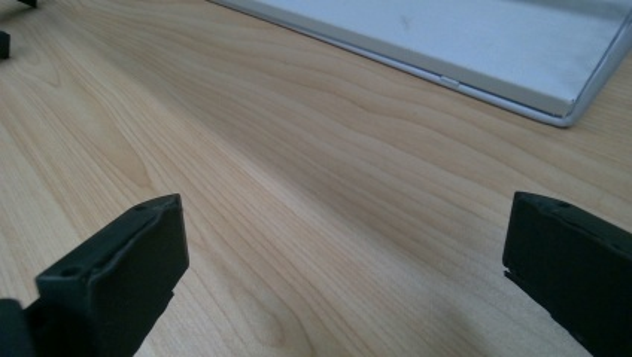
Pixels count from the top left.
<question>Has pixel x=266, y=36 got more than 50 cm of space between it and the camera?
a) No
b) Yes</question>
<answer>a) No</answer>
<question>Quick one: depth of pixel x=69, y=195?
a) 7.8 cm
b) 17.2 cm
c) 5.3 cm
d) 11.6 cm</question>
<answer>b) 17.2 cm</answer>
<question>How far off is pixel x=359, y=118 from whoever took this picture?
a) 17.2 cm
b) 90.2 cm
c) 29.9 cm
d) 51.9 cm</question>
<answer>a) 17.2 cm</answer>
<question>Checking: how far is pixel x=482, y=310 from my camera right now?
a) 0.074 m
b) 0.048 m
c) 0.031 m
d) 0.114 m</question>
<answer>d) 0.114 m</answer>
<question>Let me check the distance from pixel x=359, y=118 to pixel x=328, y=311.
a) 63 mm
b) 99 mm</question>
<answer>b) 99 mm</answer>
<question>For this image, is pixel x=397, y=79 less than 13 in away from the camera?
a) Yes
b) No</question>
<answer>a) Yes</answer>
